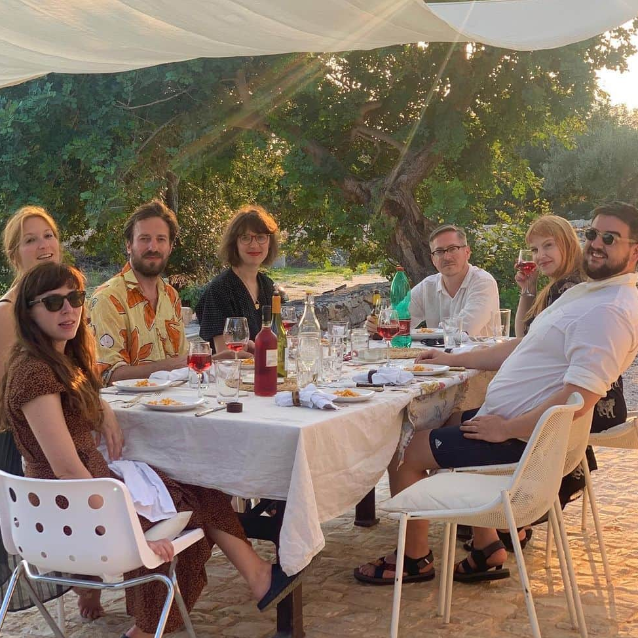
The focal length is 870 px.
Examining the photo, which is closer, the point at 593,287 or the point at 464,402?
the point at 593,287

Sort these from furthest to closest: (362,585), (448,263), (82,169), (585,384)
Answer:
(82,169) → (448,263) → (362,585) → (585,384)

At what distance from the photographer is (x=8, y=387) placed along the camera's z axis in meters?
2.63

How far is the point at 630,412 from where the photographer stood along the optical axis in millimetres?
4134

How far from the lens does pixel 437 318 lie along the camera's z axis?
5791 mm

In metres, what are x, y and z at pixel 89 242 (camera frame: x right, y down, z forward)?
(-2.57, -0.86, 9.78)

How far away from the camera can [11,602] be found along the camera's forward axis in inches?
126

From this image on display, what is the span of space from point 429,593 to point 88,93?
6367 mm

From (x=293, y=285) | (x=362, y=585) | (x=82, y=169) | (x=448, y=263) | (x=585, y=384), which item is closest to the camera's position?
(x=585, y=384)

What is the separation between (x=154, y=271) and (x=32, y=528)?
6.01 ft

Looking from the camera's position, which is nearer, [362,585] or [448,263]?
[362,585]

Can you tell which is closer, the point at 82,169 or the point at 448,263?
the point at 448,263

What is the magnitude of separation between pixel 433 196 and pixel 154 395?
20.4 ft

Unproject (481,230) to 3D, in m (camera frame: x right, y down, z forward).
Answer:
(1.90, -1.03, 10.23)

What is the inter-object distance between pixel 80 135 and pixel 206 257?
303cm

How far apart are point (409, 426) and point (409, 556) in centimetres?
71

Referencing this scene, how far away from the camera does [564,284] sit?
165 inches

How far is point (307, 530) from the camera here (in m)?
2.69

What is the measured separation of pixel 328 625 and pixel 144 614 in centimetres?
70

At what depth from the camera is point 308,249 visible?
11060mm

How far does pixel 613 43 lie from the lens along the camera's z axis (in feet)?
27.7

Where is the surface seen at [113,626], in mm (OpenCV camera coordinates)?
(-769, 1152, 3249)

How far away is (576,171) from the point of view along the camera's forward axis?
73.3 ft
